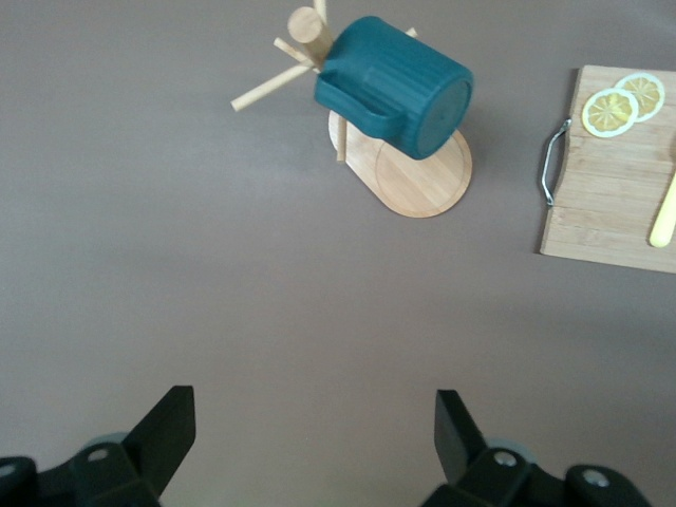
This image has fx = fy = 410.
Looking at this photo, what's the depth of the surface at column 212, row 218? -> 63.3 cm
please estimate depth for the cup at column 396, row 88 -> 29.0 cm
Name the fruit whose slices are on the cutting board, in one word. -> Lemon
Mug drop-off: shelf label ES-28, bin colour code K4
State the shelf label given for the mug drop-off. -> ES-28
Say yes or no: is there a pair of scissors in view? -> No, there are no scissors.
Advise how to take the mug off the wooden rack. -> Grip the mug firmly and slide its handle off the peg gently so the rack doesn't tip over.
